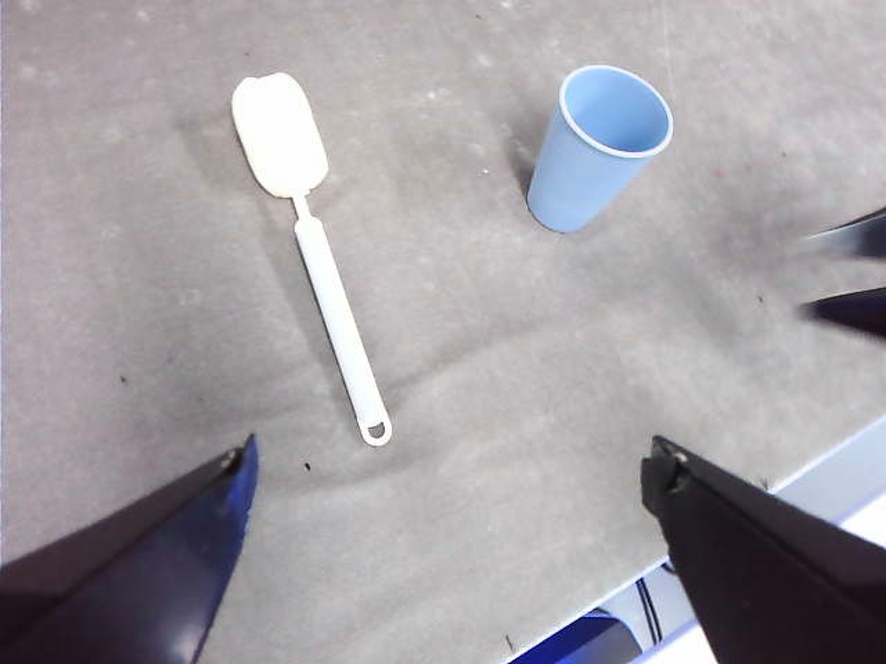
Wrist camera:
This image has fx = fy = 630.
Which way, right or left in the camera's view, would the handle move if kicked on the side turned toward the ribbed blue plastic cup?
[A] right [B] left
B

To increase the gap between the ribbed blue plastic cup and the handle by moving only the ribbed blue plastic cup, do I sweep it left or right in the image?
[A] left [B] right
B

